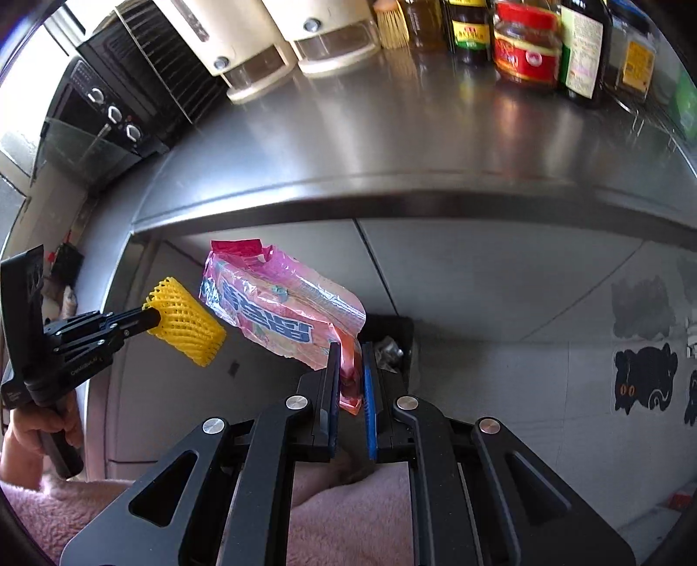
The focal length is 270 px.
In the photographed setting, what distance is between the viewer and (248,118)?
0.33m

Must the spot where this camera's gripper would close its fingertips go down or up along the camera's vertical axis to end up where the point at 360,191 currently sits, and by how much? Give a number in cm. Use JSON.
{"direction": "up", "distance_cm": 11.2}

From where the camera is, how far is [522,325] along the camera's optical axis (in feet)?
1.88

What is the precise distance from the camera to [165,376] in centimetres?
41.6

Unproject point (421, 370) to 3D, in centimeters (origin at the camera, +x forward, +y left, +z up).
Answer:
(88.1, -26.1, -29.3)

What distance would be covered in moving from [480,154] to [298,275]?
0.571 ft

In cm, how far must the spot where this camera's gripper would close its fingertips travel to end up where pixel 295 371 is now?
87.5

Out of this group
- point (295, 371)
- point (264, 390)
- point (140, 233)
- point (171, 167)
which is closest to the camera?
point (140, 233)

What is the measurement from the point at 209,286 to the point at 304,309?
0.267 feet

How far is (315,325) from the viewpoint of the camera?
5.21 inches

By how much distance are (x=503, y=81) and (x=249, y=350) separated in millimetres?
787

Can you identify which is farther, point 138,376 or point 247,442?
point 138,376

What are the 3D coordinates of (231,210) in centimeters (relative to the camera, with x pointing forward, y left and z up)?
(24.5, 11.6, 7.7)

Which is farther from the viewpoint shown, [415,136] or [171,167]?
[171,167]

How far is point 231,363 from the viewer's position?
61.8cm

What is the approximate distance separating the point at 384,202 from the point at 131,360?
472 millimetres

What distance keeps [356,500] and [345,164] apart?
0.52m

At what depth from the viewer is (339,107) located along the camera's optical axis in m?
0.27

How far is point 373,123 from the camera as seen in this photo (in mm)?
233

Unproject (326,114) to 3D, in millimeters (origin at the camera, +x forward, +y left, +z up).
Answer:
(266, 23, 202)

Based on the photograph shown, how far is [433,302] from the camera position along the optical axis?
51.1 centimetres

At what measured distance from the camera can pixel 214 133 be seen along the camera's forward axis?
1.159 feet

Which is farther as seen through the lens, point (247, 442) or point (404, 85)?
point (404, 85)

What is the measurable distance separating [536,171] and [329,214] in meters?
0.18

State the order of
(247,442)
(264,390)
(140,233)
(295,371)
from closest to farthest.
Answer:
1. (247,442)
2. (140,233)
3. (264,390)
4. (295,371)

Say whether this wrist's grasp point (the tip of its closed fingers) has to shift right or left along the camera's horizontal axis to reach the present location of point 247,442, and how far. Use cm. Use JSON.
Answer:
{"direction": "left", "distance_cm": 2.9}

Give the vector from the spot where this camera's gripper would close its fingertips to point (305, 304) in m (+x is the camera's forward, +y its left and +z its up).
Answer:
(0.007, 0.022, 0.027)
